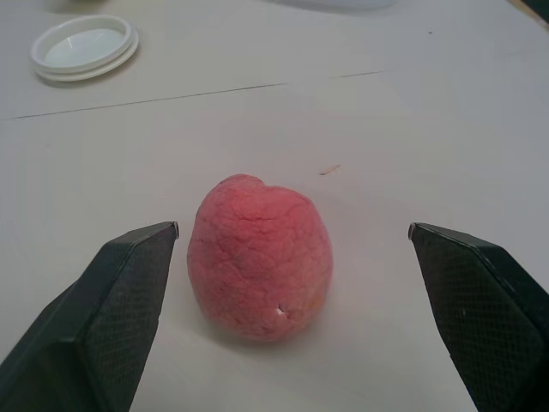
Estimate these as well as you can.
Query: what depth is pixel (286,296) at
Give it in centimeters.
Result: Roughly 12 centimeters.
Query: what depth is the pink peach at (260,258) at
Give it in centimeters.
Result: Roughly 12 centimeters.
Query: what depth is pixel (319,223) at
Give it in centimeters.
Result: Roughly 14 centimeters.
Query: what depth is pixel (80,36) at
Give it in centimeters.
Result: Roughly 34 centimeters.
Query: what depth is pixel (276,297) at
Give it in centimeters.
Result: Roughly 12 centimeters.
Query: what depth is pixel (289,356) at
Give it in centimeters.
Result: Roughly 14 centimeters.
